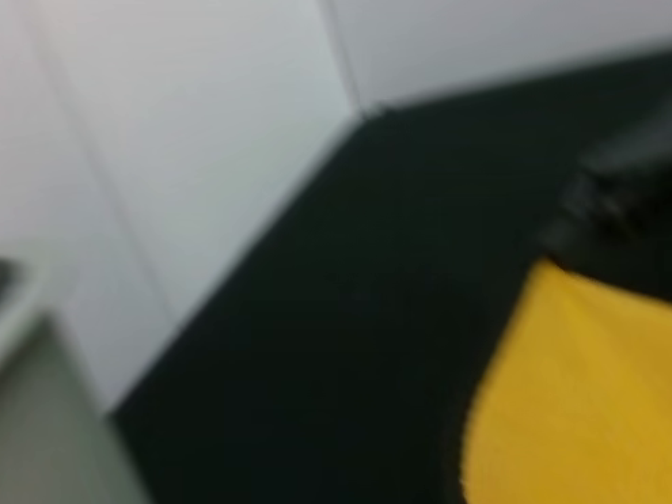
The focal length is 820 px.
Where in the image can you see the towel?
(637, 435)

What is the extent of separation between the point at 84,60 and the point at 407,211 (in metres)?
0.25

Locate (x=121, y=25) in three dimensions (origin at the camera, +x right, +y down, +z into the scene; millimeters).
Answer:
(-150, -159, 587)

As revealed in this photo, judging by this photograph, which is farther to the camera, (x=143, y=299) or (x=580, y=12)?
(x=580, y=12)

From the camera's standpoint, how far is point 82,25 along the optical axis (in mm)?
555

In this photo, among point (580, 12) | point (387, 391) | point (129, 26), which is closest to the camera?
point (387, 391)

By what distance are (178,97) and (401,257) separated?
21.2 centimetres

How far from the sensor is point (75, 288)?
1.703ft

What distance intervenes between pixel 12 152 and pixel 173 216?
137mm

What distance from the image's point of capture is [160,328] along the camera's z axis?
581mm

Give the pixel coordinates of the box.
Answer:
(26, 489)

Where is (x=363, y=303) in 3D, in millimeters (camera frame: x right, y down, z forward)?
(18, 34, 538)

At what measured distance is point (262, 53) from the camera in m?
0.73

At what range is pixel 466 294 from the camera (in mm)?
506

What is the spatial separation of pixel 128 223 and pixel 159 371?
103 mm

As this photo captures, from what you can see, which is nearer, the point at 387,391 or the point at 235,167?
the point at 387,391

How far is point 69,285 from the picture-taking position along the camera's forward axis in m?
0.52

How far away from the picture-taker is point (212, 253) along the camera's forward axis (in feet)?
2.10

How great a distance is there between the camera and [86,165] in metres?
0.54
